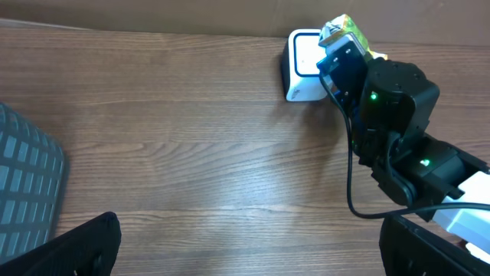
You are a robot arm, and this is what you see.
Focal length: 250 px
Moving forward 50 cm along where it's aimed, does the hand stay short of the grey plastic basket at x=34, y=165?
No.
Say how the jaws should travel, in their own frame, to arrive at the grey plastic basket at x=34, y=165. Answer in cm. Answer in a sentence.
The gripper should go 28.6 cm to the left, 10.7 cm down and 21.0 cm forward.
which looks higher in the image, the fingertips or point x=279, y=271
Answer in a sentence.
In the image, the fingertips appear higher than point x=279, y=271.
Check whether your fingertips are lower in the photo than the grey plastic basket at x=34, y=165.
Yes.
